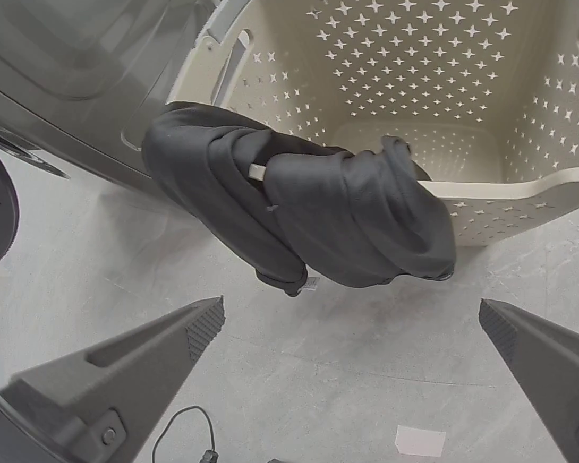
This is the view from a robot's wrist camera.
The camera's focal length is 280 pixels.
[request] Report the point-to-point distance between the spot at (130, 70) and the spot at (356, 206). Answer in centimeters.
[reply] About 37.6 centimeters
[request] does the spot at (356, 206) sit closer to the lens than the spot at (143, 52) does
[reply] Yes
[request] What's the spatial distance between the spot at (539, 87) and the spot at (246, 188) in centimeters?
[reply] About 35.4 centimeters
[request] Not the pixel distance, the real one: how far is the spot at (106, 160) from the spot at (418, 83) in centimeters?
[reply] About 47.3 centimeters
